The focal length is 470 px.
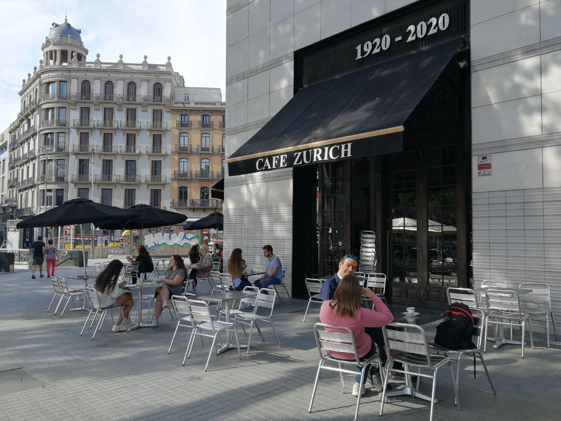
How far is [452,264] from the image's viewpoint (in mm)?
9711

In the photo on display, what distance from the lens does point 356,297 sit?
4684mm

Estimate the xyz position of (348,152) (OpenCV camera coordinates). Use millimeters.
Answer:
(1210, -1031, 8297)

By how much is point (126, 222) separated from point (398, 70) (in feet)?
36.3

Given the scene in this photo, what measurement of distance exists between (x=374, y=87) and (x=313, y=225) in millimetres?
4227

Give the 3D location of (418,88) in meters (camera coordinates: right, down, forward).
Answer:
(2.48, -2.19, 8.41)

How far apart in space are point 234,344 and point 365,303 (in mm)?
2420

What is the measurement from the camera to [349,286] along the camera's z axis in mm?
4719

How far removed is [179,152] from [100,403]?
175ft

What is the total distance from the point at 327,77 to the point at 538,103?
219 inches

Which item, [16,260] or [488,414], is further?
[16,260]

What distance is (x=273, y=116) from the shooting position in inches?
495

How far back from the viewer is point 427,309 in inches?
390

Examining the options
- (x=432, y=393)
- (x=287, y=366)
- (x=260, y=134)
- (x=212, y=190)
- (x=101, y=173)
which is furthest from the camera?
(x=101, y=173)

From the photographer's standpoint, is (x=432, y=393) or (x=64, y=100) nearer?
(x=432, y=393)

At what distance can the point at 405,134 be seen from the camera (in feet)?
35.0

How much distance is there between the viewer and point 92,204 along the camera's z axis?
11641 millimetres

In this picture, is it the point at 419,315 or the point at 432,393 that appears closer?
the point at 432,393

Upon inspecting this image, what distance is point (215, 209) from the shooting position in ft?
188

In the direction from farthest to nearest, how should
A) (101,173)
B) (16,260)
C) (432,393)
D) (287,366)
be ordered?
1. (101,173)
2. (16,260)
3. (287,366)
4. (432,393)

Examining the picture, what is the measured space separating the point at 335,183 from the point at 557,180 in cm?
534

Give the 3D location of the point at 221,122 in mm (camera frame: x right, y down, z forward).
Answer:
(-7109, -10730, 56781)

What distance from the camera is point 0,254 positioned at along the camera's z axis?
75.2 feet
